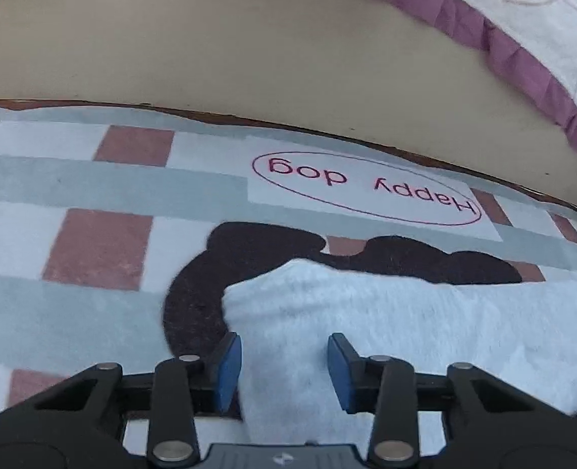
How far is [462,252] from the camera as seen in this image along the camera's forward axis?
0.355 metres

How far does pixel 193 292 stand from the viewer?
23.8 centimetres

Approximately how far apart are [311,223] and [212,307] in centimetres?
12.2

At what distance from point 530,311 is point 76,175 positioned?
44.3 centimetres

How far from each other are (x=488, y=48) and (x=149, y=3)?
13.71 inches

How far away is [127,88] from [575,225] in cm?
69.5

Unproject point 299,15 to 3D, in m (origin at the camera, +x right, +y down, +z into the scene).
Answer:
(0.010, -0.205, 0.312)

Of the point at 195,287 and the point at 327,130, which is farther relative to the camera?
the point at 327,130

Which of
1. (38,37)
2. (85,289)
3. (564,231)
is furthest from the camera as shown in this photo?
(564,231)

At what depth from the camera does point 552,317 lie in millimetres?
320

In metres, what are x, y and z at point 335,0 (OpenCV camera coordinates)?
(0.044, -0.218, 0.302)

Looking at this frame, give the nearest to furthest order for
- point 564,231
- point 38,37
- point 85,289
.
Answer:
point 85,289 → point 38,37 → point 564,231

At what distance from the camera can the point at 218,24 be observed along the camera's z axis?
31.0 centimetres

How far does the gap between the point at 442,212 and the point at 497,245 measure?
0.252 feet

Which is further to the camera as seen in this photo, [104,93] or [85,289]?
[104,93]

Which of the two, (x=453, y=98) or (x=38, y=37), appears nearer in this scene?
(x=38, y=37)

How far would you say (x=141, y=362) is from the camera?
19.4 centimetres

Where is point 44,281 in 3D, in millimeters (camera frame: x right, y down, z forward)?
(-161, 28, 210)

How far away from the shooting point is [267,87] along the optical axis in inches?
14.24

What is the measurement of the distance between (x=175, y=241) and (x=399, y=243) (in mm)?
194

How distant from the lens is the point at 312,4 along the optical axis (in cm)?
30.4

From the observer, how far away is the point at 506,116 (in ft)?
1.320

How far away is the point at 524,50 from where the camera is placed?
1.069ft
